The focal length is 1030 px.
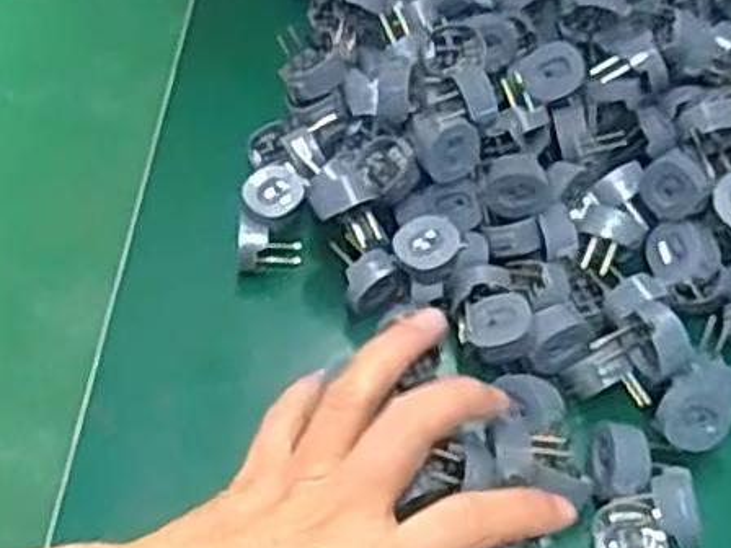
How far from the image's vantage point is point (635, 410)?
423 millimetres

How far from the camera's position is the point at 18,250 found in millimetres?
1313

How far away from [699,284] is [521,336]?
0.278 feet

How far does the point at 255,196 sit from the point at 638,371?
0.575ft

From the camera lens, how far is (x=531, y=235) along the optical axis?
1.473ft

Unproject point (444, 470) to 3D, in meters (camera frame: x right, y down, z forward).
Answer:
(0.028, 0.071, 0.382)

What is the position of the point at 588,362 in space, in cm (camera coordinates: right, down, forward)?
(8.8, 3.5, 42.1)

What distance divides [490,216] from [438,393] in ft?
0.372

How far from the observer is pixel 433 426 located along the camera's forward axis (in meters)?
0.361

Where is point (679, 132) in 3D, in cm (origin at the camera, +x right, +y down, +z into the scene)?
(13.8, -6.3, 46.7)

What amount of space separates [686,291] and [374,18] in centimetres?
20.3

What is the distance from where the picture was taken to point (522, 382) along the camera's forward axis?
415 millimetres

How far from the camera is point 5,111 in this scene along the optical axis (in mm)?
1458

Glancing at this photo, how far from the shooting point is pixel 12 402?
1.207m

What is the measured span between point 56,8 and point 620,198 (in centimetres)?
127.4

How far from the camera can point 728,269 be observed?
44.6 cm

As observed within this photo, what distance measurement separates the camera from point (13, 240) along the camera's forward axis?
1.323m
